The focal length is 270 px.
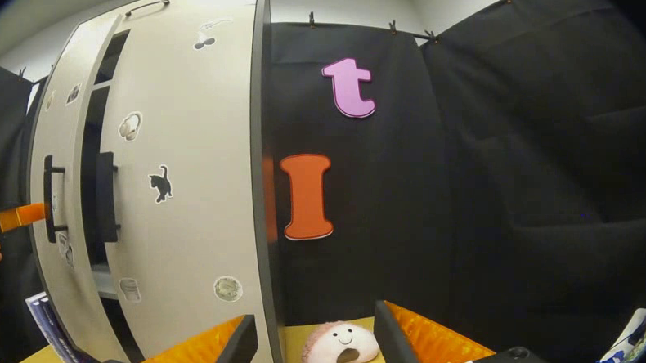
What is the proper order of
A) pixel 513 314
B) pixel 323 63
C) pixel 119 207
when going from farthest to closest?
pixel 323 63
pixel 513 314
pixel 119 207

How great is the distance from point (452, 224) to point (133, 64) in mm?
1137

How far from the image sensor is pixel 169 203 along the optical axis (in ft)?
1.119

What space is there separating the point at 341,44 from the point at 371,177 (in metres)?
0.646

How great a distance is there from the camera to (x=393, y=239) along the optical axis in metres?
0.900

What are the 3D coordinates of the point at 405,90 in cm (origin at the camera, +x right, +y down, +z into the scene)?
(34.1, -42.5, 97.3)

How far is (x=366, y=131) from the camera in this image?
3.028 feet

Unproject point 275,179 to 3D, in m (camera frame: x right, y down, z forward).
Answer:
(-0.155, -0.008, 0.840)

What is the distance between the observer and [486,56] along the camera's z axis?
0.756 metres

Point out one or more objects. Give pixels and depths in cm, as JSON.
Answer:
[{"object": "small plush toy", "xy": [341, 347], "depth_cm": 54.9}, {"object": "cabinet", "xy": [190, 170], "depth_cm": 35.1}]

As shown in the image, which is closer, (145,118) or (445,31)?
(145,118)

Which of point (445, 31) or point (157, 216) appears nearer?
point (157, 216)

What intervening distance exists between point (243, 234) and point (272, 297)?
120 millimetres

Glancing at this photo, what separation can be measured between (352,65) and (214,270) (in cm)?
94.8

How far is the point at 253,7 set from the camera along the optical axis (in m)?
0.397

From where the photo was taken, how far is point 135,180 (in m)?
0.335

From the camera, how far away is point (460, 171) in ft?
3.003

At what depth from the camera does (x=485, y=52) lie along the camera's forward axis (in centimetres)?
76.0
